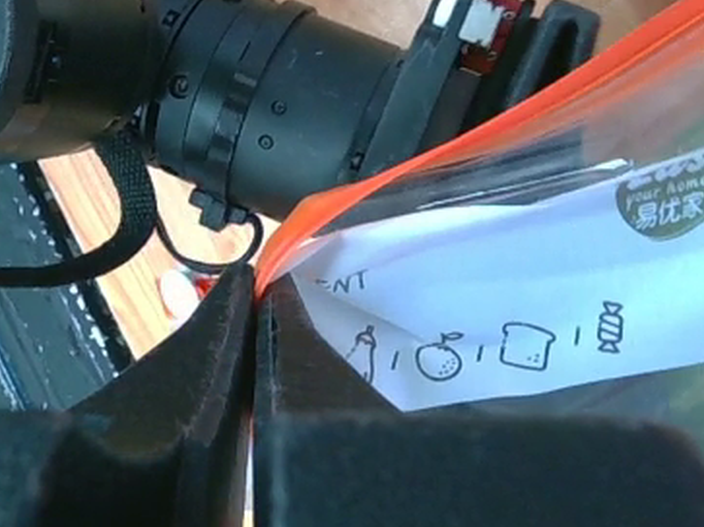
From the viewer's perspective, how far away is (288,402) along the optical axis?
8.3 centimetres

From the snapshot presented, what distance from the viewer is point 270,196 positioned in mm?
192

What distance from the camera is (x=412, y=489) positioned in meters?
0.033

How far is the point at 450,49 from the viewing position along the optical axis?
0.546 feet

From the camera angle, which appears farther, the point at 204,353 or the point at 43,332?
the point at 43,332

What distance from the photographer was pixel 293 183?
7.32 inches

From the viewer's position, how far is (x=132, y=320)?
0.354 m

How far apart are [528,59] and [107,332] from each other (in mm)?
265

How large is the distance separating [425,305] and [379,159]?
3.5 centimetres

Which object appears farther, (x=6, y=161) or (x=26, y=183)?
(x=26, y=183)

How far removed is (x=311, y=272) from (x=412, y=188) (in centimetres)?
2.6

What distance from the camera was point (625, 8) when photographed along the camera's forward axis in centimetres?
26.4

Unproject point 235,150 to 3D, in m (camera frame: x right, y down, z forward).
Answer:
(-0.029, -0.028, 0.186)

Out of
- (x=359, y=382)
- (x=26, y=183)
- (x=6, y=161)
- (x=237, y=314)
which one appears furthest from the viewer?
(x=26, y=183)

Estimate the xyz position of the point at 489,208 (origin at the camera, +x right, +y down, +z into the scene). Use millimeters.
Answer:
(28, -12, 160)

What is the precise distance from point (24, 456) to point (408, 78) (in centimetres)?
14.6

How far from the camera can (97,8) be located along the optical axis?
0.140m

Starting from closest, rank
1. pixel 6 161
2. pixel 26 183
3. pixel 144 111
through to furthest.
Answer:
1. pixel 6 161
2. pixel 144 111
3. pixel 26 183

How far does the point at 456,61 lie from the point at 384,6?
0.131 meters

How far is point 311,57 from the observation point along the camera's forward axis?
0.183 metres

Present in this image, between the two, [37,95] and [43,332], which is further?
[43,332]

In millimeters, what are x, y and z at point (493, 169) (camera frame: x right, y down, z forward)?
(29, -20, 156)
